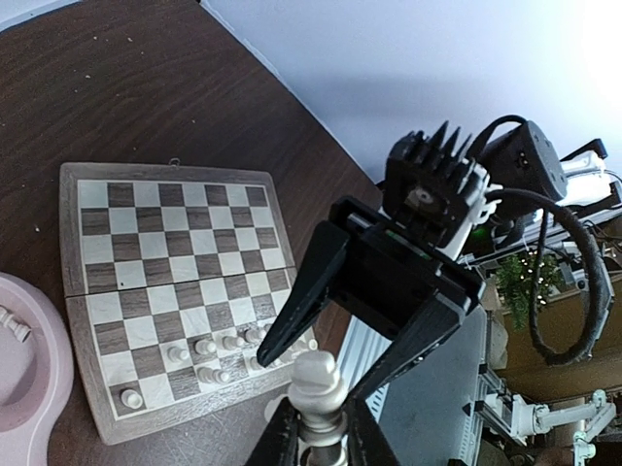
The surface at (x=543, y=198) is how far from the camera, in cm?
16.1 cm
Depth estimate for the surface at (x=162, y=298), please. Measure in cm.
30.7 cm
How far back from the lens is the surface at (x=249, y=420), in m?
0.346 m
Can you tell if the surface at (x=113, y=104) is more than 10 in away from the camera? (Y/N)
Y
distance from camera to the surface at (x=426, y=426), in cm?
56.0 cm
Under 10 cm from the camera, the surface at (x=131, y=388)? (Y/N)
N
